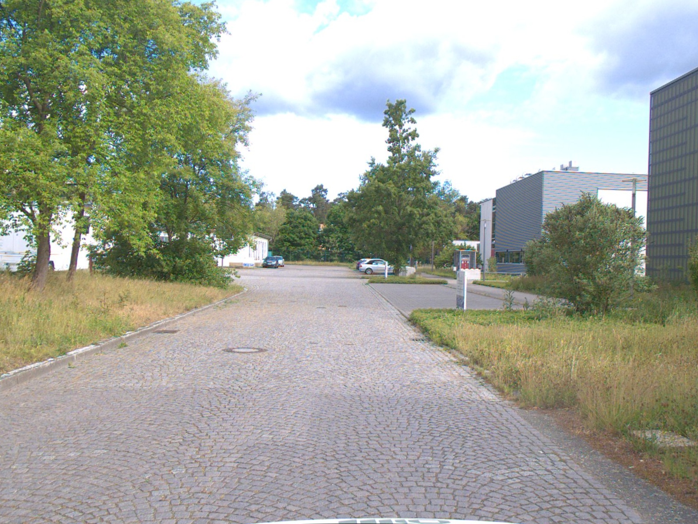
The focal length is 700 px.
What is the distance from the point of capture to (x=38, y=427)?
261 inches

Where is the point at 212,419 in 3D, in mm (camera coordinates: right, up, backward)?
(-1315, -1444, -6790)

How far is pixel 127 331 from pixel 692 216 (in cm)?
2856

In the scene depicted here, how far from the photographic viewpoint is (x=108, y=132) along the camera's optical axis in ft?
60.5

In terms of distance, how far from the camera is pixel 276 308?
23.2m

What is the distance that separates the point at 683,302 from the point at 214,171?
1703 cm

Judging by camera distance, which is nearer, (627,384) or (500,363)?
(627,384)

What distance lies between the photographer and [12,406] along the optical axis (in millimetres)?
7561

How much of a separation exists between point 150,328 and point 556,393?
967 cm

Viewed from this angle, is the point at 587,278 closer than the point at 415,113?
Yes

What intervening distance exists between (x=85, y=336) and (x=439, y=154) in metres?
47.5

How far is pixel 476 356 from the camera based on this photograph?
11.0 m

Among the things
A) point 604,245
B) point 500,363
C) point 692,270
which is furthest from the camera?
point 604,245

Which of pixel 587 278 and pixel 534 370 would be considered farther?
pixel 587 278

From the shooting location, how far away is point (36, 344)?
34.5ft

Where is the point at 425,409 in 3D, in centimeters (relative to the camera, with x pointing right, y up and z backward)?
(81, -147, -737)

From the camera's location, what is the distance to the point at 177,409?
7.24 m

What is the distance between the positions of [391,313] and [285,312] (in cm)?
342

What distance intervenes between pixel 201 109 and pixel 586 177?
44.8 metres

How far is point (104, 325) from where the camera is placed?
498 inches

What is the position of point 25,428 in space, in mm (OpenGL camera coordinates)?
(-2992, -1465, -6569)

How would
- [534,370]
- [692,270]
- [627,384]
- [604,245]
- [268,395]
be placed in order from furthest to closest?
1. [604,245]
2. [692,270]
3. [534,370]
4. [268,395]
5. [627,384]

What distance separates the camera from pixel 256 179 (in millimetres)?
28082
